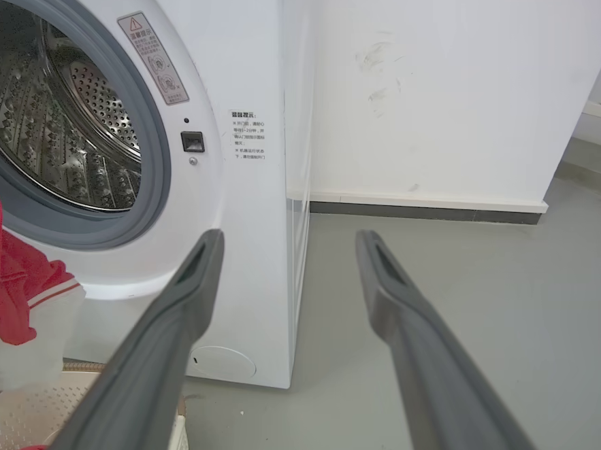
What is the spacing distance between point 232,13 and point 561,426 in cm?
77.7

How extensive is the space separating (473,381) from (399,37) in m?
0.869

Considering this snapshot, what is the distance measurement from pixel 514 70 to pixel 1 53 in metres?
1.030

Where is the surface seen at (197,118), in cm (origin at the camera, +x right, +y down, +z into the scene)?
(-10.3, -10.6, 32.7)

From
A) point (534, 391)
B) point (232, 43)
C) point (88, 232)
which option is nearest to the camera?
point (232, 43)

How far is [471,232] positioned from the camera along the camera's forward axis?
0.997m

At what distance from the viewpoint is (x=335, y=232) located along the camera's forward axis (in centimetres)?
100.0

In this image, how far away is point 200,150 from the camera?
345 millimetres

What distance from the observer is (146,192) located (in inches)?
14.92

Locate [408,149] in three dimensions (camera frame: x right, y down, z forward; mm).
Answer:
(291, -208, 925)

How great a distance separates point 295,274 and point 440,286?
1.506 feet

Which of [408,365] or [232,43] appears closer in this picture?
[408,365]

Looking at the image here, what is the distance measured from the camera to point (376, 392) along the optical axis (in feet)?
2.039

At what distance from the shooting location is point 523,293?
814mm

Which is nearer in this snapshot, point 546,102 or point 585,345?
point 585,345

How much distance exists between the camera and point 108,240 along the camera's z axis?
43.9 cm

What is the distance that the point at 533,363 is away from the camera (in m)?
0.667
